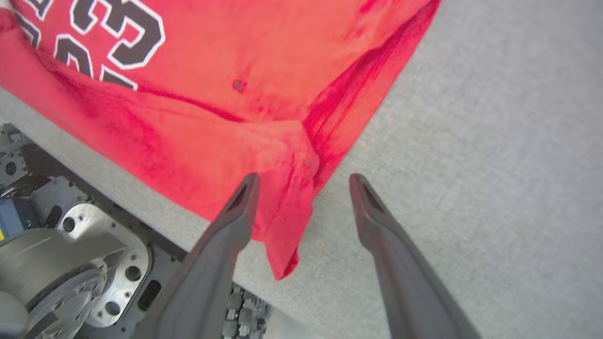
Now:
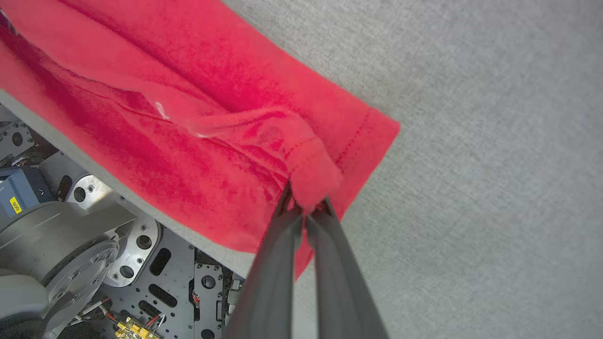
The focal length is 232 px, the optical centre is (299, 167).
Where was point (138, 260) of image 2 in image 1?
[126, 294]
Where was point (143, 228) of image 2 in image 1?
[133, 257]
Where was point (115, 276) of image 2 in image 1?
[99, 314]
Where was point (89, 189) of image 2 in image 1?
[79, 218]
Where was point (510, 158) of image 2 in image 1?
[492, 145]
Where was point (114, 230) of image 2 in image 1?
[102, 259]
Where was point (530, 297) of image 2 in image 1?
[538, 287]
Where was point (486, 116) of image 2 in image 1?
[464, 107]
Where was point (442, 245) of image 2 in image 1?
[441, 234]
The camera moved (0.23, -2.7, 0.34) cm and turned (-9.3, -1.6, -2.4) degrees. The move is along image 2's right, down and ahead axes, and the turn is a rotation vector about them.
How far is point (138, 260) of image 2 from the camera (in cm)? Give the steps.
In image 1: (126, 294)
Lens distortion: too large to triangulate
Estimated depth ≈ 36.3 cm
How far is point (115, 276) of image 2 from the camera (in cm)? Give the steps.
In image 1: (99, 314)
Lens distortion: too large to triangulate
Estimated depth ≈ 36.9 cm
